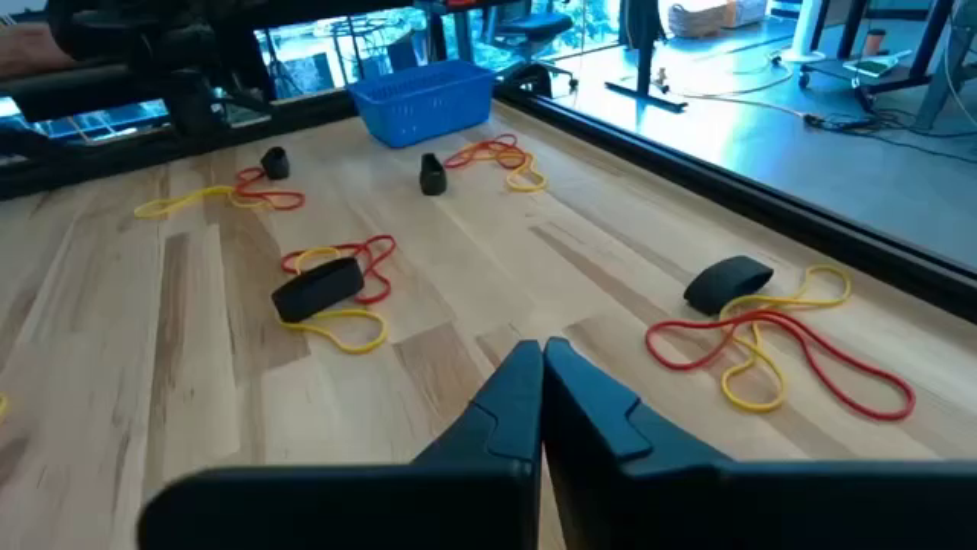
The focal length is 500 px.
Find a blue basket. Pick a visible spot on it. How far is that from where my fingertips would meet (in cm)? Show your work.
Where the fingertips would meet: at (546, 358), depth ≈ 10.9 cm
Blue basket: at (429, 100), depth ≈ 53.3 cm
Forward = object depth − fingertip depth = 53.3 − 10.9 = 42.4 cm
Right of the fingertips ≈ -8.4 cm
Down from the fingertips ≈ -20.6 cm
Distance = √(forward² + right² + down²) = √(42.4² + (-8.4)² + (-20.6)²) = 47.9 cm
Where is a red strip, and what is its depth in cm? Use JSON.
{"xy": [765, 315], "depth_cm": 27.7}
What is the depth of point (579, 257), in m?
0.350
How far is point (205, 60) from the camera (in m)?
0.569
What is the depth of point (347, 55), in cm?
313.6
